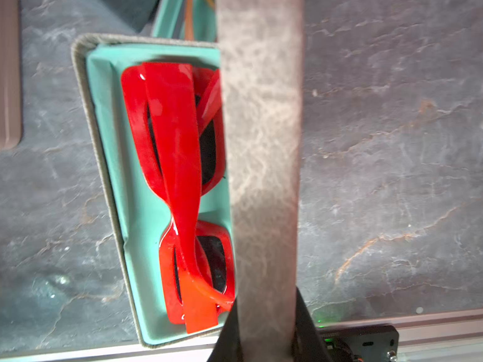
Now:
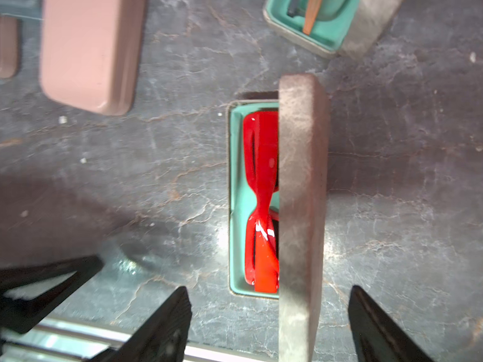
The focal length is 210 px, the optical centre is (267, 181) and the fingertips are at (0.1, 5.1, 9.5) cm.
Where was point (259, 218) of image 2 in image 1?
[177, 237]
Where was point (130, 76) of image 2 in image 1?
[13, 110]
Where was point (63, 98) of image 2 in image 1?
out of view
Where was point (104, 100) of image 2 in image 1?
out of view
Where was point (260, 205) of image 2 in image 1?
[176, 217]
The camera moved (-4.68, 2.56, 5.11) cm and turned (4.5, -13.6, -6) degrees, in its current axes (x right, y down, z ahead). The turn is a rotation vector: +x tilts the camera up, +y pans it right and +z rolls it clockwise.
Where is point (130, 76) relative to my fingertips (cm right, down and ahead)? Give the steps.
Match in image 1: (13, 110)
Lens distortion: small
Without the rotation = (13, 110) rotated by (-4.5, 13.6, 6) degrees = (119, 122)
Shift in y = 122 - 76 = 46 px
Pixels from centre = 122 - 181 = -59 px
Depth = (focal length · move down - pixels from centre · move ahead) / shift = (210 · 2.56 - (-59) · 5.11) / 46 = (537.6 - (-301.49)) / 46 = 839.09 / 46 = 18.2 cm
Right of the camera ≈ -12.0 cm
Down from the camera ≈ -8.5 cm
Offset = (right, down, depth) - fingertips = (-12.0, -8.5, 18.2) - (0.1, 5.1, 9.5) = (-12.1, -13.6, 8.7) cm
Would the fingertips close on that exact spot? no
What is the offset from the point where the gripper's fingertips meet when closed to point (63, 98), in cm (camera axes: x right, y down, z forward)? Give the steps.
Match in image 1: out of view, so can't triangulate
Depth by eye ≈ 18.1 cm
Right of the camera ≈ -17.7 cm
Down from the camera ≈ -6.6 cm
Offset = (right, down, depth) - fingertips = (-17.7, -6.6, 18.1) - (0.1, 5.1, 9.5) = (-17.8, -11.7, 8.6) cm
Would the fingertips close on that exact spot? no
